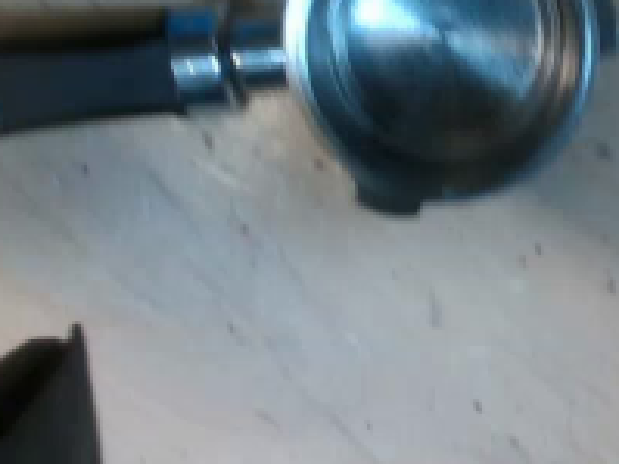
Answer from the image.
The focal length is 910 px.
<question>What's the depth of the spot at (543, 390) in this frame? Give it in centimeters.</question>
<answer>From the viewpoint of this photo, the spot at (543, 390) is 23.1 cm away.</answer>
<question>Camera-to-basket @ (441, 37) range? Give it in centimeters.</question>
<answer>From the lens, the basket @ (441, 37) is about 18.7 cm away.</answer>
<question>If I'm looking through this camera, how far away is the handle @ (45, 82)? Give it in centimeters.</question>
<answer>Looking through the camera, the handle @ (45, 82) is about 21.2 cm away.</answer>
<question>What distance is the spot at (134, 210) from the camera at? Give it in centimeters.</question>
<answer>Seen from the camera, the spot at (134, 210) lies at a depth of 24.2 cm.</answer>
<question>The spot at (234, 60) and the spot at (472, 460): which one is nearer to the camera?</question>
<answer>Of the spot at (234, 60) and the spot at (472, 460), the lower depth value goes to the spot at (234, 60).</answer>
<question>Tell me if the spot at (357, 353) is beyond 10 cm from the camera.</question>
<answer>yes</answer>
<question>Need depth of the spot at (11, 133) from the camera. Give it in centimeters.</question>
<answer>The camera's distance to the spot at (11, 133) comes out to 22.2 cm.</answer>
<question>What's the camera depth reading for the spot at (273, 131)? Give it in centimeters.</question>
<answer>The photo places the spot at (273, 131) at a depth of 22.5 cm.</answer>
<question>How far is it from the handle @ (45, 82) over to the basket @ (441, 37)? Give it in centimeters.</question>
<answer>The basket @ (441, 37) lies at a distance from the handle @ (45, 82) of about 9.1 cm.</answer>
